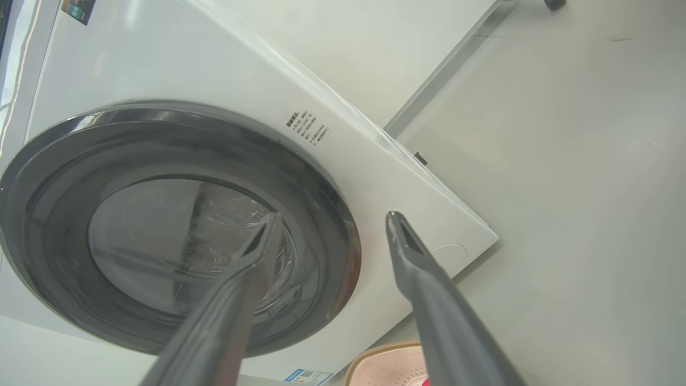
**Question:** For this image, determine the depth of the spot at pixel (480, 156). No need to be exact. Say it as you would aloud.
**Answer:** sixty-seven centimetres

**Question:** From the viewpoint of this shot, is the spot at pixel (58, 287) under 90 centimetres away?
**Answer:** yes

**Question:** For this image, is the camera closer to the spot at pixel (491, 139) or not, when compared with the spot at pixel (122, 151)?
**Answer:** no

**Question:** Say whether the spot at pixel (576, 14) is located less than 100 centimetres from the camera that shot this.
**Answer:** yes

**Question:** Work out how far the spot at pixel (219, 153) is from the camera's viewpoint. No need to be exact. Say it as you would aloud.
**Answer:** thirty-one centimetres

**Question:** Determine whether the spot at pixel (543, 357) is located at a distance greater than 80 centimetres from the camera.
**Answer:** no

**Question:** How far do you reckon the spot at pixel (219, 153) is from the spot at pixel (122, 151)? No need to be exact. Say it as you would aloud.
**Answer:** eleven centimetres

